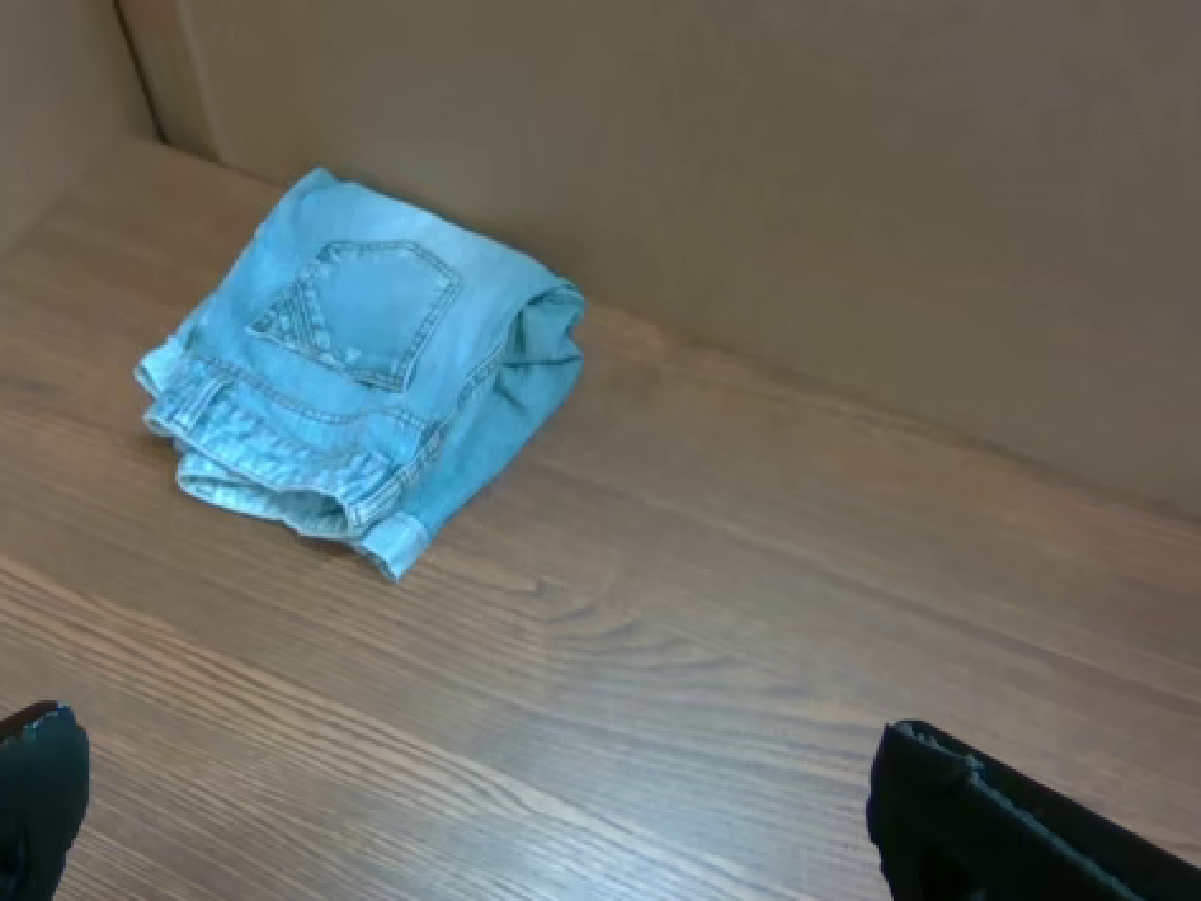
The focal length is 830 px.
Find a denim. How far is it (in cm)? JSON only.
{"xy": [356, 381], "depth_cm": 56.4}
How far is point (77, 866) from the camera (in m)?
0.43
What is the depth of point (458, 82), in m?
0.55
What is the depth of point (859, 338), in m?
0.60
